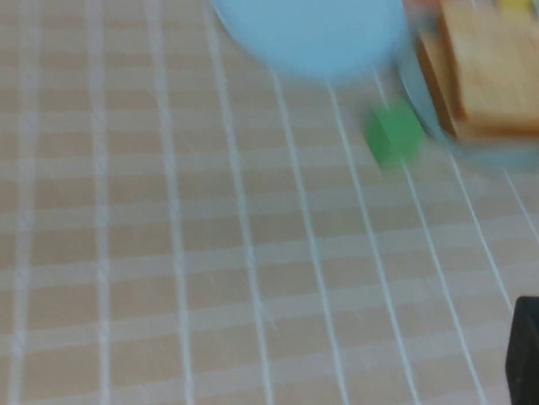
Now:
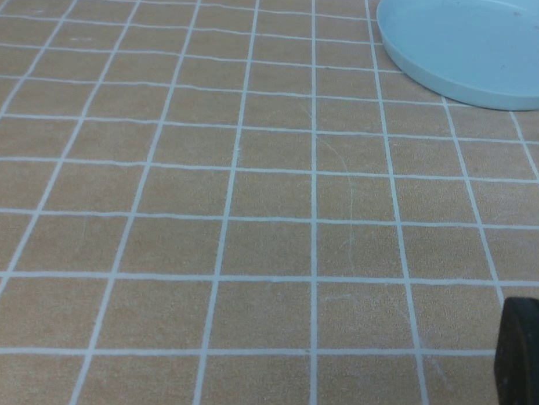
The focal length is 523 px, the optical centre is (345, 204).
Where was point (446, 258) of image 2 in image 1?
[275, 224]
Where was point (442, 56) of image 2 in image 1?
[275, 26]
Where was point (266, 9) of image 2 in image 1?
out of view
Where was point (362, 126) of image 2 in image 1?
[205, 107]
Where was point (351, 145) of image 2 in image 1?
[197, 128]
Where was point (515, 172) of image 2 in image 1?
[331, 142]
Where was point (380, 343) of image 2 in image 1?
[226, 298]
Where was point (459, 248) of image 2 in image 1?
[284, 215]
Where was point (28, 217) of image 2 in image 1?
out of view
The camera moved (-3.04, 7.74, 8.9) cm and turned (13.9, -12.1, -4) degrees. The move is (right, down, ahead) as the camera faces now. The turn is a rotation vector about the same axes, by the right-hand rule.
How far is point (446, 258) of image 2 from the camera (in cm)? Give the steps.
Match in image 1: (275, 224)
Lens distortion: small
Corrected for the turn = (275, 224) rotated by (-13.9, 12.1, 4) degrees = (380, 353)
Disparity in y = 353 - 258 = 95 px
Pixels from centre = 353 - 204 = 149 px
Depth = (focal length * move down - pixels from centre * move ahead) / disparity = (523 * 7.74 - 149 * 8.9) / 95 = (4048.02 - 1326.1) / 95 = 2721.92 / 95 = 28.7 cm
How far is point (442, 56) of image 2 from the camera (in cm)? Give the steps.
Match in image 1: (275, 26)
Lens distortion: small
Corrected for the turn = (275, 26) rotated by (-13.9, 12.1, 4) degrees = (395, 160)
Disparity in y = 160 - 56 = 104 px
Pixels from centre = 160 - 204 = -44 px
Depth = (focal length * move down - pixels from centre * move ahead) / disparity = (523 * 7.74 - (-44) * 8.9) / 104 = (4048.02 - (-391.6)) / 104 = 4439.62 / 104 = 42.7 cm
